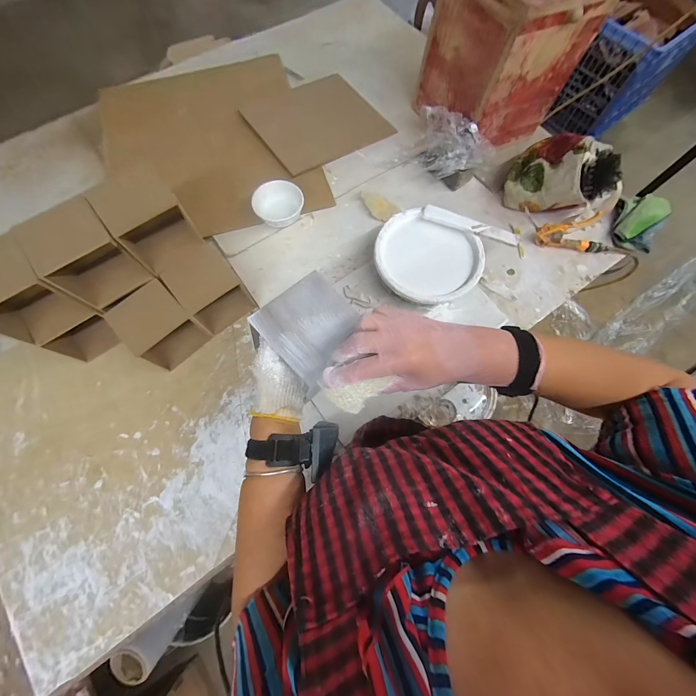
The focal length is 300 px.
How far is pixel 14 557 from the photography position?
0.524m

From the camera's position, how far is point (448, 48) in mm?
700

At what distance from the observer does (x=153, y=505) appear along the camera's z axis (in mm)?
550

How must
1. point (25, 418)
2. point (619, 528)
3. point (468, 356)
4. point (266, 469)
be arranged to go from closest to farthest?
point (619, 528) → point (468, 356) → point (266, 469) → point (25, 418)

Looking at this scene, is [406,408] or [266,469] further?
[406,408]

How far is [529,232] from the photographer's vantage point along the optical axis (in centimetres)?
74.6

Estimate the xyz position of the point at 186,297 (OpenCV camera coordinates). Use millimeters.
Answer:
(-297, -92, 560)

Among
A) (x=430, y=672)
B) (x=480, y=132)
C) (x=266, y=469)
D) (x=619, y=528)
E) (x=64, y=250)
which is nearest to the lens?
(x=430, y=672)

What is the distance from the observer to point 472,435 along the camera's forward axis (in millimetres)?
289

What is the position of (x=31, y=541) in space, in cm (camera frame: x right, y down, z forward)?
(-55.2, 33.7, 53.0)

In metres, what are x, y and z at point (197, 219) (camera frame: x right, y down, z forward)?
(-0.353, -0.303, 0.713)

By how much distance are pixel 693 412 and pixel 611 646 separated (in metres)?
0.200

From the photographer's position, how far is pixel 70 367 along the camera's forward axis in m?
0.618

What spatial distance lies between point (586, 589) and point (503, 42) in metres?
0.851

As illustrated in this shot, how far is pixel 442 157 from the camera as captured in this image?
0.743m

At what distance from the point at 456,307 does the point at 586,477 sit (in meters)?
0.490

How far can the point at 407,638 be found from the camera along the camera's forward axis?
0.162m

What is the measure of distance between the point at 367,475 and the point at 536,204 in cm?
77.4

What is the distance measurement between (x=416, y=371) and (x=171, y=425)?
52.8 cm

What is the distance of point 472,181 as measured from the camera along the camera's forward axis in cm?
81.3

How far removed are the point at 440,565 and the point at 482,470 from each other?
0.080 meters

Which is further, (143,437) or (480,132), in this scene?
(480,132)

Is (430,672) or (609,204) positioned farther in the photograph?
(609,204)
